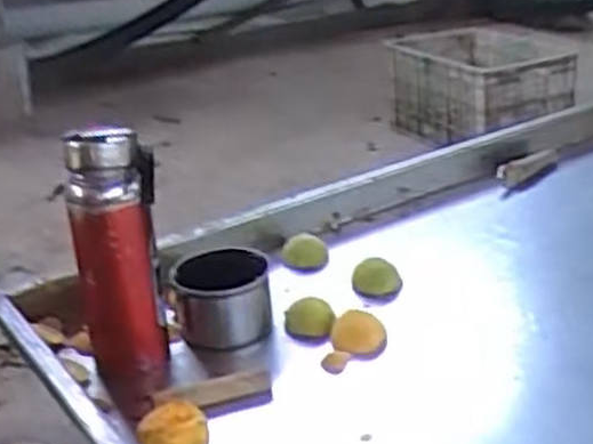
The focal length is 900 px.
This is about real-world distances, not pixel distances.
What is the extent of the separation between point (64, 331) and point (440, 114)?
1.75 metres

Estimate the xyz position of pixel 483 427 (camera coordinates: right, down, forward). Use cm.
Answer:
(18.1, 19.8, 86.6)

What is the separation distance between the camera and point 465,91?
2.40m

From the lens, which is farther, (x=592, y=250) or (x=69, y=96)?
(x=69, y=96)

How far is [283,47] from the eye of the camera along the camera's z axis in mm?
2908

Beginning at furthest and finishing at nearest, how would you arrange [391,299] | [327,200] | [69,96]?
[69,96]
[327,200]
[391,299]

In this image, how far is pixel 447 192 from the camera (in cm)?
130.3

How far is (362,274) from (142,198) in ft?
1.03

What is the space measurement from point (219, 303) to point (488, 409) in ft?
0.95

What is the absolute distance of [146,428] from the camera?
772mm

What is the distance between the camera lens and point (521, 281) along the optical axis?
106.6 cm

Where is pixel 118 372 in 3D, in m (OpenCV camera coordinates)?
(-0.183, 0.155, 0.927)

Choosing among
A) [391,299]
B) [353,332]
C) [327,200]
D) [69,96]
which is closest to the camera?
[353,332]

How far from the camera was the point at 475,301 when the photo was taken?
1.01 m

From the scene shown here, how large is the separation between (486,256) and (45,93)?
1.81 meters

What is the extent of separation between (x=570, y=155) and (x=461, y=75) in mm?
983

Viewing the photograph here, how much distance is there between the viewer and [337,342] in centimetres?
94.4

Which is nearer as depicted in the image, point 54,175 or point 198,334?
point 198,334

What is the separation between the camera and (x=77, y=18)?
270.2 cm

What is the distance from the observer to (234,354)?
957 mm

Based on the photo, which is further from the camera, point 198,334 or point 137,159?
point 198,334

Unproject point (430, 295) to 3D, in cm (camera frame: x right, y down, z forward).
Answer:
(15.5, 8.5, 104.0)

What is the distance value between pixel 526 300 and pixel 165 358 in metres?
0.41
